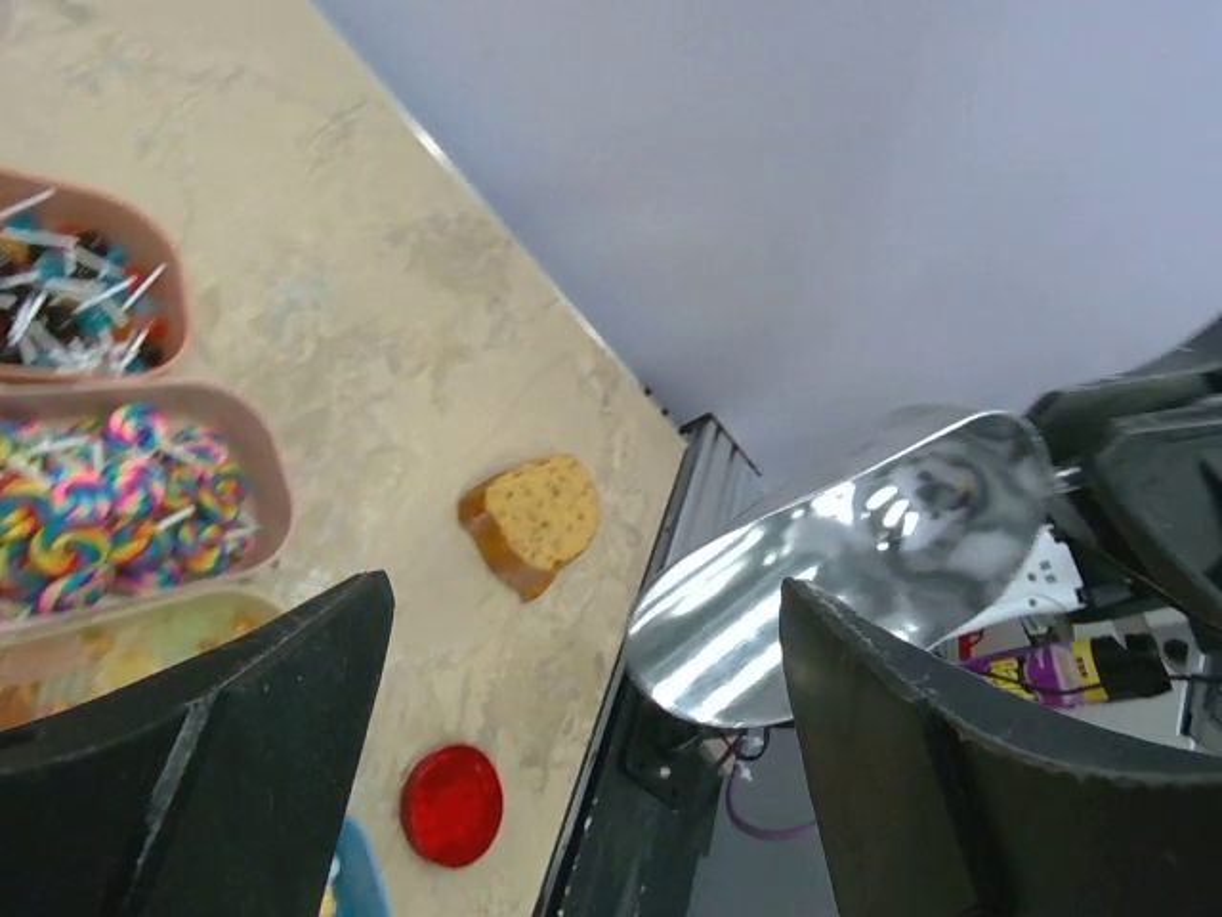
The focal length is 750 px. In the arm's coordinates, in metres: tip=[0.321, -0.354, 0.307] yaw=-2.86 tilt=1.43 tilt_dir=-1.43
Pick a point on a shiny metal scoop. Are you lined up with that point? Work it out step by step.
Shiny metal scoop: pixel (923, 526)
Going straight down, the gripper lands at: (128, 759)
Offset right in the picture ≈ 0.084 m
Offset up in the picture ≈ 0.029 m
Picture right, in the arm's axes = (cos(yaw), sin(yaw)) = (cos(-2.86), sin(-2.86)) = (-0.961, -0.278)
Picture up, in the arm's axes = (-sin(yaw), cos(yaw)) = (0.278, -0.961)
Move = offset right × picture right + offset up × picture up = 0.084 × (-0.961, -0.278) + 0.029 × (0.278, -0.961) = (-0.073, -0.051) m
New position = tip + move = (0.321, -0.354) + (-0.073, -0.051) = (0.248, -0.405) m
Distance to move = √((-0.073)² + (-0.051)²) = 0.089 m
Lined up (within 0.02 m)? 0.089 ≥ 0.02, so no
